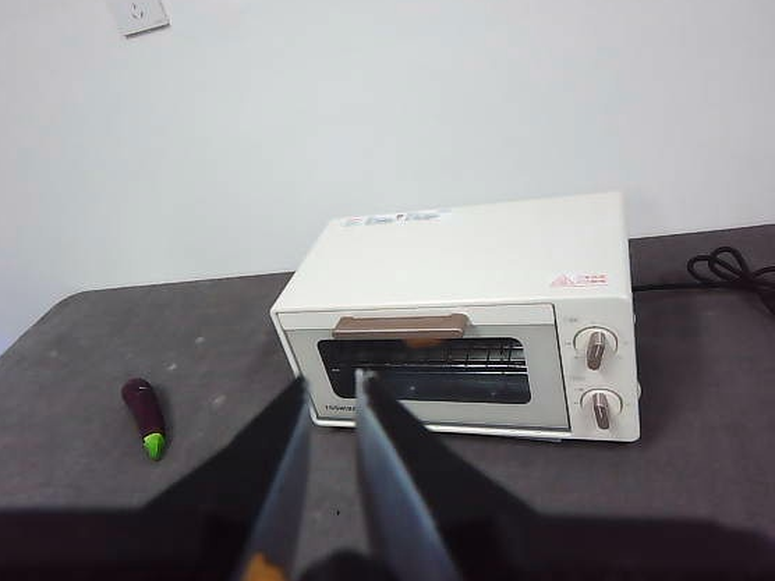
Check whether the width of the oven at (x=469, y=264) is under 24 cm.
No.

